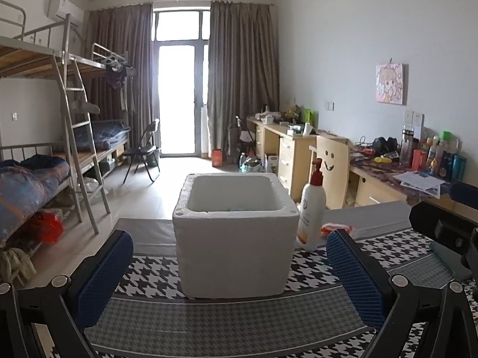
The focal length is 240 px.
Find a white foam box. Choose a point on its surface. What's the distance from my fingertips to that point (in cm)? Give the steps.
Where the fingertips would meet: at (228, 223), depth ≈ 13.1 cm
White foam box: at (234, 223), depth ≈ 29.6 cm
Ahead = object depth - fingertip depth = 29.6 - 13.1 = 16.5 cm
Right of the fingertips ≈ 0.7 cm
Down from the fingertips ≈ 4.3 cm
Total distance = √(ahead² + right² + down²) = √(16.5² + 0.7² + 4.3²) = 17.1 cm
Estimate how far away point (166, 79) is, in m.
3.697
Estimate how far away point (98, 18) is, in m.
3.050
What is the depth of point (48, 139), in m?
2.522
